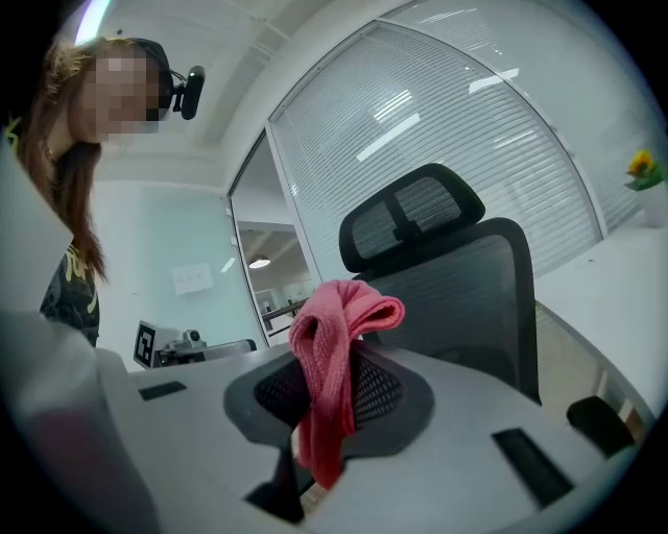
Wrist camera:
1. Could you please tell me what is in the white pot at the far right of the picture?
It is a yellow flower with green leaves, resembling a sunflower.
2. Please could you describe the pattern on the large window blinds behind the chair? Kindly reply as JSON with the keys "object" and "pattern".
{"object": "window blinds", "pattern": "narrow horizontal stripes"}
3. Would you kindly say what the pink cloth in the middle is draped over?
The pink cloth is draped over a dark mesh piece that looks like a chair's headrest.
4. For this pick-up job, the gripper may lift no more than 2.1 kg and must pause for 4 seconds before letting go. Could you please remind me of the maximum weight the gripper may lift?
2.1 kg
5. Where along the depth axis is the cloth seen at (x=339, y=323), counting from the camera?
8.4 centimetres
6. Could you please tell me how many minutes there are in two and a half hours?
There are 150 minutes in two and a half hours.
